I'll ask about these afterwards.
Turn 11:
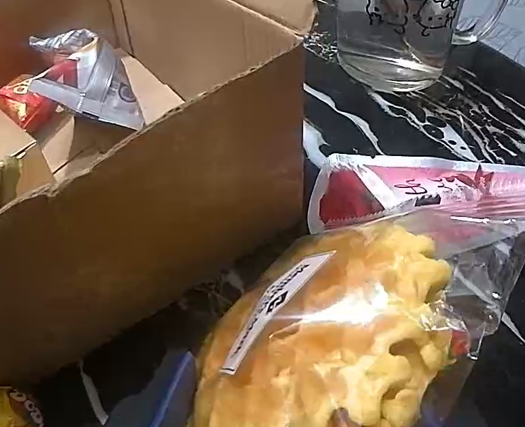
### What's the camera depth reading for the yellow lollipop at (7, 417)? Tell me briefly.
That's 4.6 inches.

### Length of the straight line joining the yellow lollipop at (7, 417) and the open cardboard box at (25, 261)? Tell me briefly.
I'd say 2.4 inches.

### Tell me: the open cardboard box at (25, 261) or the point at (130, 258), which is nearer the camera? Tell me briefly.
The nearer one is the open cardboard box at (25, 261).

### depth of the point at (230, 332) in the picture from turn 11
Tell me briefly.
It's roughly 4.3 inches from the lens.

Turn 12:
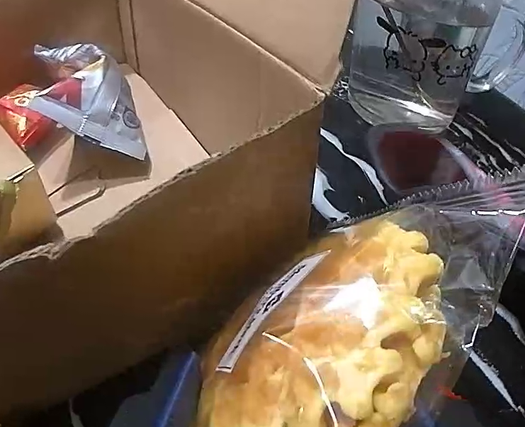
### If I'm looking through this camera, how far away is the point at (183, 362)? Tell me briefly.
It's about 4.1 inches away.

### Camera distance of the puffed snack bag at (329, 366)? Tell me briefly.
3.5 inches or so.

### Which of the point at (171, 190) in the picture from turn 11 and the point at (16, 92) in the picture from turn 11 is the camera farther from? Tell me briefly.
Probably the point at (16, 92) in the picture from turn 11.

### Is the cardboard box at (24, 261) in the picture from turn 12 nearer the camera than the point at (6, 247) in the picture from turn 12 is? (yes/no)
Yes.

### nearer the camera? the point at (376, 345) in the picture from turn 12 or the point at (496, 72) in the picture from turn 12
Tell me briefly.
Looks like the point at (376, 345) in the picture from turn 12.

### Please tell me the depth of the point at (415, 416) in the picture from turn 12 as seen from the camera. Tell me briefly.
It's about 3.3 inches away.

